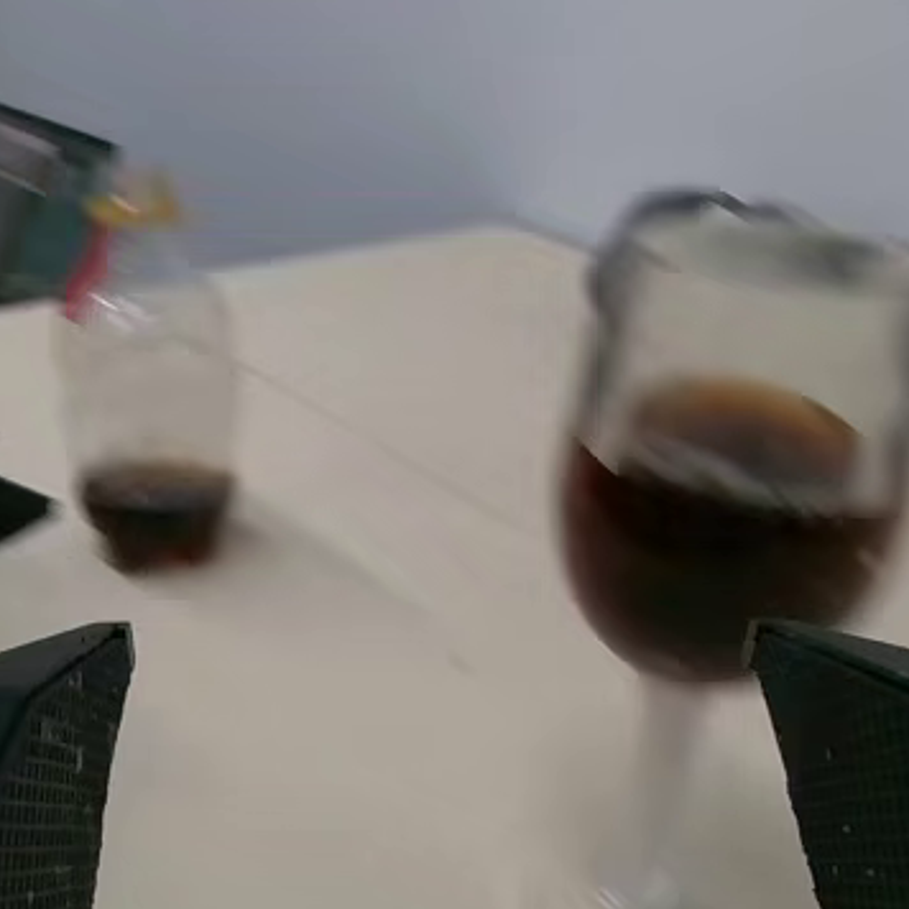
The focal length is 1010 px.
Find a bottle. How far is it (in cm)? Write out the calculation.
Location: (144, 335)
Edge pixels: (128, 169), (168, 565)
Size in the image = sqrt((168 - 128)**2 + (565 - 169)**2) = 398 px
True size ~ 15.1 cm
Depth = focal length * true size / size in the image = 1010 * 15.1 / 398 = 38.3 cm
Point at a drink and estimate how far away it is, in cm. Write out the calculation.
Location: (723, 522)
Edge pixels: (577, 599), (862, 443)
Size in the image = sqrt((862 - 577)**2 + (599 - 443)**2) = 325 px
True size ~ 5.9 cm
Depth = focal length * true size / size in the image = 1010 * 5.9 / 325 = 18.3 cm
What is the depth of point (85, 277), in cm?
35.7
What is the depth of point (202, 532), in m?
0.411
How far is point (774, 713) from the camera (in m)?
0.099
